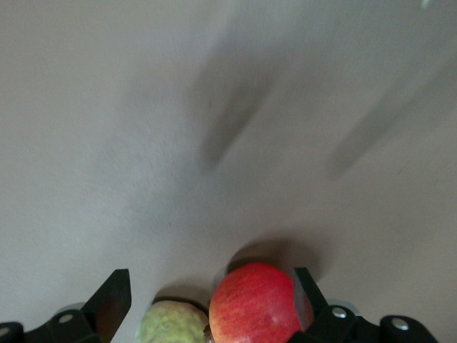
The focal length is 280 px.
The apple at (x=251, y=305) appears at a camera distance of eight inches.
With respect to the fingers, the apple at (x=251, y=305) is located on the right.
